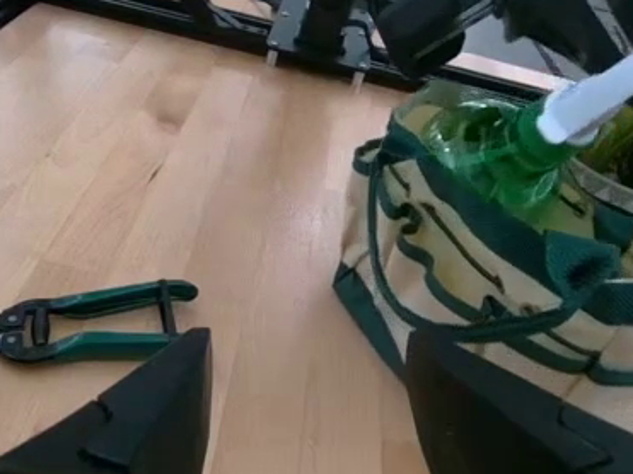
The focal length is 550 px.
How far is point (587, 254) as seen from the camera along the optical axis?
0.25m

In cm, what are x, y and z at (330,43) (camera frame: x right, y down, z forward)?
(1.4, -23.0, 67.7)

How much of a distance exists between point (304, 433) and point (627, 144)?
267mm

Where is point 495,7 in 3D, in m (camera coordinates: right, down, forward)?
(0.090, -0.116, 0.295)

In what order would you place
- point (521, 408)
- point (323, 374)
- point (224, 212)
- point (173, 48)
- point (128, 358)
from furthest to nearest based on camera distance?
1. point (173, 48)
2. point (224, 212)
3. point (323, 374)
4. point (128, 358)
5. point (521, 408)

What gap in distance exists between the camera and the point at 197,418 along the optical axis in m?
0.09

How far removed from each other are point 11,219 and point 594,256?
0.36 meters

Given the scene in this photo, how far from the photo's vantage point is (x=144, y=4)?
67.6 cm

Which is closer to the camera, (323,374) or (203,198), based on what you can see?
(323,374)

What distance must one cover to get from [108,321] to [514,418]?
0.30 m

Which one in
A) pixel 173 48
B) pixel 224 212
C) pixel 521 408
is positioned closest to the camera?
pixel 521 408

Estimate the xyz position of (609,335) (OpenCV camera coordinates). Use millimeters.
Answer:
(133, 45, 264)

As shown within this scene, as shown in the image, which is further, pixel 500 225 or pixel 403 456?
pixel 403 456

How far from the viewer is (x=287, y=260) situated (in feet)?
1.36

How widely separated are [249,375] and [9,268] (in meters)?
0.17

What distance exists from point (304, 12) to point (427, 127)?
1.364 ft

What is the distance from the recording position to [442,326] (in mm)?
305

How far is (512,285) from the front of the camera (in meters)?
0.27

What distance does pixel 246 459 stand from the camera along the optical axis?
11.33 inches

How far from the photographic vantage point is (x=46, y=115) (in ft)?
1.56

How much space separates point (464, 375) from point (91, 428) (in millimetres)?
54

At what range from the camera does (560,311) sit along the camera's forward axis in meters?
0.25

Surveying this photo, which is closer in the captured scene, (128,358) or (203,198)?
(128,358)
